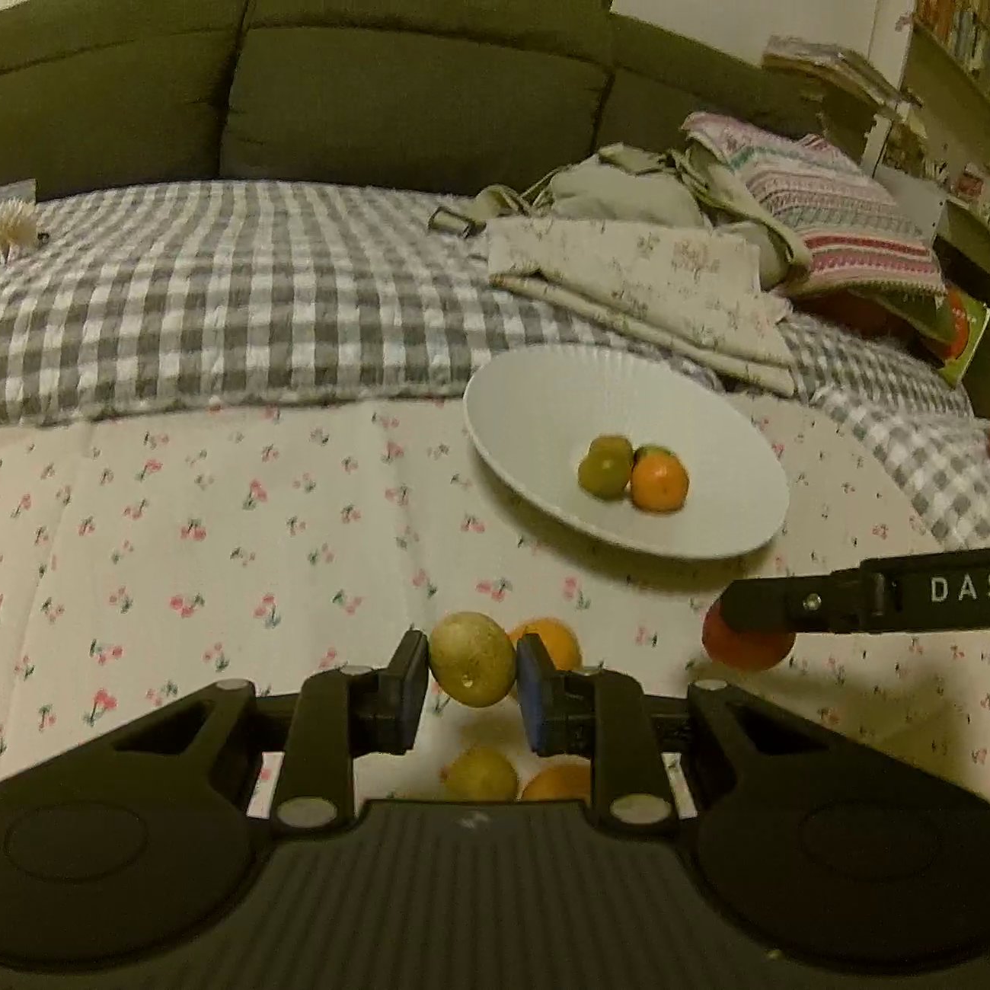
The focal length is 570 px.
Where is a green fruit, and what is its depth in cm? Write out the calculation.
Position in the image: (601, 472)
Endpoints: (579, 467), (627, 483)
Size in pixels = sqrt((627 - 579)^2 + (483 - 467)^2) = 51 px
True size ≈ 3.1 cm
Distance from the camera = focal length * true size / size in pixels = 570 * 3.1 / 51 = 34.6 cm
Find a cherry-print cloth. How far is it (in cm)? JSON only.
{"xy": [63, 582], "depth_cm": 23.1}
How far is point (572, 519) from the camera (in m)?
0.266
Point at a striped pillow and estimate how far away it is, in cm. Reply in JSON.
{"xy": [863, 242], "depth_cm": 52.2}
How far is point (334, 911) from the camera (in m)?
0.044
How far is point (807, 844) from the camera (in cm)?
4.8
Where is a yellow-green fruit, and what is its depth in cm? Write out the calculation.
Position in the image: (470, 647)
Endpoints: (472, 612), (472, 707)
Size in pixels = 707 - 612 = 95 px
True size ≈ 2.6 cm
Distance from the camera = focal length * true size / size in pixels = 570 * 2.6 / 95 = 15.6 cm
